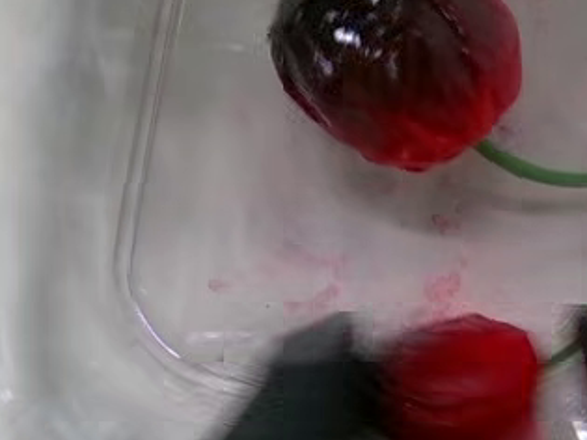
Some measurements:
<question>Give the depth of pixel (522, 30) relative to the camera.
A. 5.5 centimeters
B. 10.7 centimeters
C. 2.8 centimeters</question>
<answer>B</answer>
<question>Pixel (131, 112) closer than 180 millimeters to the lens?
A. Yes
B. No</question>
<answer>A</answer>
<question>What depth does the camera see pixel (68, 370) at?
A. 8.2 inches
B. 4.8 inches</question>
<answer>B</answer>
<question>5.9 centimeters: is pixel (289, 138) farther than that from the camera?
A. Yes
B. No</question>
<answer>A</answer>
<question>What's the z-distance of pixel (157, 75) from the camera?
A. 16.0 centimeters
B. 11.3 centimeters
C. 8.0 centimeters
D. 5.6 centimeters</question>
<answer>B</answer>
